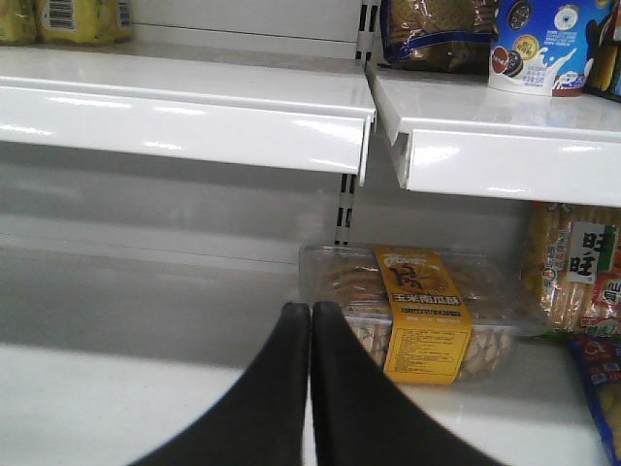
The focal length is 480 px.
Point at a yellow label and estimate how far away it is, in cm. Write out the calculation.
Position in the image: (432, 319)
Edge pixels: (392, 317), (468, 311)
Size in pixels = √((468 − 392)² + (317 − 311)²) = 76 px
True size ≈ 7.5 cm
Distance = focal length × true size / size in pixels = 480 × 7.5 / 76 = 47.4 cm
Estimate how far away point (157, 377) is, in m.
0.483
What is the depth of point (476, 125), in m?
0.226
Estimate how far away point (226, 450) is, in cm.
6.0
